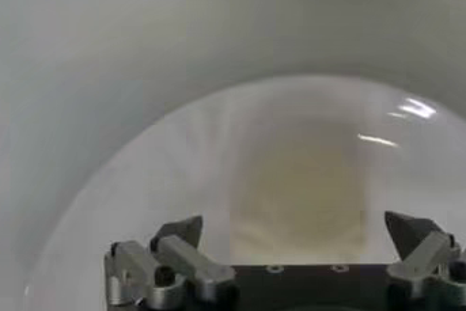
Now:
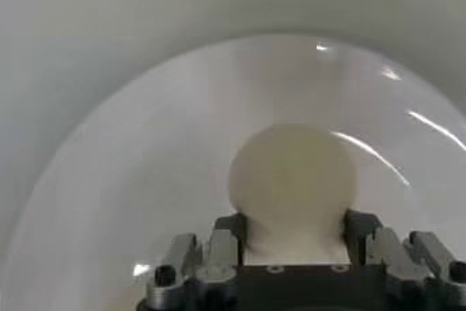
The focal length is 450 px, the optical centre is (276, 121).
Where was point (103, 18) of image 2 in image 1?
[141, 38]
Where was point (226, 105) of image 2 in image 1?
[264, 143]
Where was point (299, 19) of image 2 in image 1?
[348, 53]
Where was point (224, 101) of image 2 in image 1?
[263, 139]
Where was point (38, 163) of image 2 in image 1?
[63, 187]
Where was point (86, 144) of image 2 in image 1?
[114, 177]
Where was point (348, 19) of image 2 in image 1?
[400, 56]
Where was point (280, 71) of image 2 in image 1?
[325, 111]
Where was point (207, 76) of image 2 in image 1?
[247, 113]
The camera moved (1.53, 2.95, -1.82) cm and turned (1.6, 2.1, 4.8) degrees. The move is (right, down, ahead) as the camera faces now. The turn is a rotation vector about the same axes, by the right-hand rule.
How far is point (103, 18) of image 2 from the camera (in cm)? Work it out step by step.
In image 1: (141, 38)
Lens distortion: small
Without the rotation = (141, 38) rotated by (-1.6, -2.1, -4.8) degrees = (117, 62)
Parallax in y = 62 − 18 = 44 px
Pixels from centre = 62 − 121 = -59 px
Depth = (focal length × move down − pixels from centre × move ahead) ÷ parallax = (450 × 2.95 − (-59) × (-1.82)) ÷ 44 = (1327.5 − 107.38) ÷ 44 = 1220.12 ÷ 44 = 27.7 cm
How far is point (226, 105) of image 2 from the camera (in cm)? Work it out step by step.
In image 1: (264, 143)
Lens distortion: small
Without the rotation = (264, 143) rotated by (-1.6, -2.1, -4.8) degrees = (250, 157)
Parallax in y = 157 − 105 = 52 px
Pixels from centre = 157 − 121 = 36 px
Depth = (focal length × move down − pixels from centre × move ahead) ÷ parallax = (450 × 2.95 − 36 × (-1.82)) ÷ 52 = (1327.5 − (-65.52)) ÷ 52 = 1393.02 ÷ 52 = 26.8 cm
